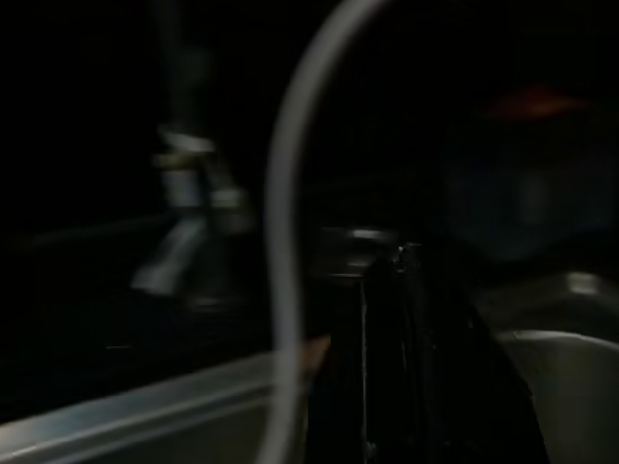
Give me the depth of the spot at pixel <358, 341>. [cm] Answer: 8.1 cm
Camera-to-spot at pixel <487, 197> range? [cm] Answer: 39.5 cm
As seen in the photo, which lies farther from the camera: the spot at pixel <449, 173> or the spot at pixel <70, 385>? Answer: the spot at pixel <449, 173>
Looking at this photo, what's the depth of the spot at pixel <565, 212>? [cm] Answer: 39.8 cm
Give the 3D distance separating the spot at pixel <358, 341> and the spot at pixel <565, 212>. [cm] Answer: 36.5 cm
please estimate depth for the spot at pixel <499, 315>
[cm] Answer: 37.5 cm
Tell me the distance between the spot at pixel <449, 173> and the spot at pixel <70, 385>. [cm] Answer: 27.7 cm
distance camera the spot at pixel <547, 307>
[cm] Answer: 38.0 cm
